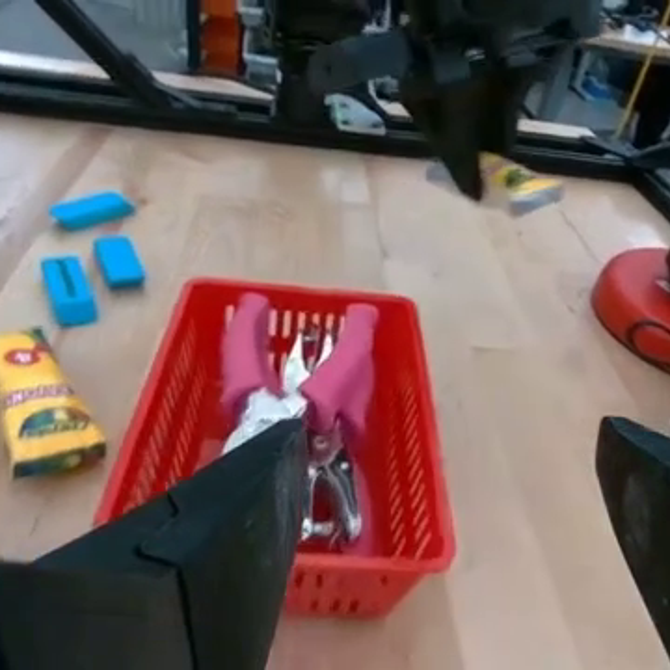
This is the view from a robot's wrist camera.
Do you agree or disagree: the gripper isn't to the left of the small blue rectangular block at (x=116, y=254) in the wrist camera image.
Options: agree | disagree
Answer: agree
If you slide a card upward over the picture from the bottom, which of the yellow packet at (x=53, y=436) or the small blue rectangular block at (x=116, y=254) disappears sooner?
Options: the yellow packet | the small blue rectangular block
Answer: the yellow packet
Turn the image a quarter turn anticlockwise: which of the yellow packet at (x=53, y=436) or the small blue rectangular block at (x=116, y=254) is then nearer the right-hand edge?
Options: the small blue rectangular block | the yellow packet
Answer: the yellow packet
